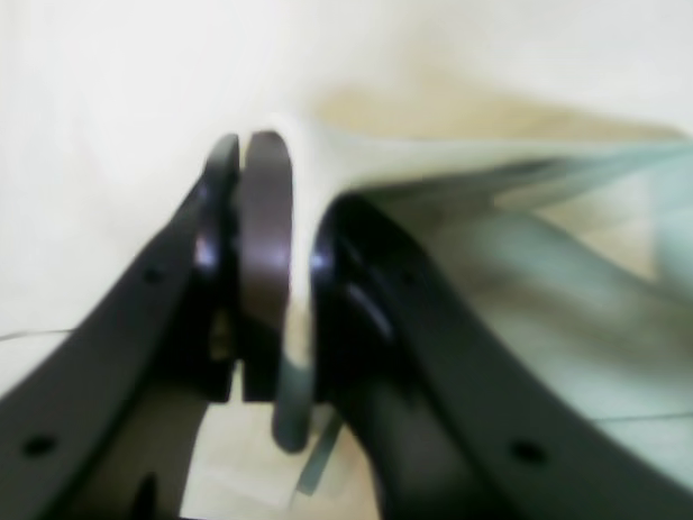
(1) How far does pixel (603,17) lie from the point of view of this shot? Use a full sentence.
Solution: The distance between the lens and pixel (603,17) is 0.147 metres.
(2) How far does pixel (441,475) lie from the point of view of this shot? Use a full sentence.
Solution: The distance between the lens and pixel (441,475) is 0.068 metres.
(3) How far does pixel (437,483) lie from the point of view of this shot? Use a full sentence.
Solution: The distance between the lens and pixel (437,483) is 0.069 metres.
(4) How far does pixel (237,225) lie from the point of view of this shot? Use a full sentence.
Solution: The distance between the lens and pixel (237,225) is 0.093 metres.
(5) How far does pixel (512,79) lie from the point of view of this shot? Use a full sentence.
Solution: The distance between the lens and pixel (512,79) is 0.158 metres.
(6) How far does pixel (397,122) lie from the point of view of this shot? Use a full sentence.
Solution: The distance between the lens and pixel (397,122) is 0.173 metres.
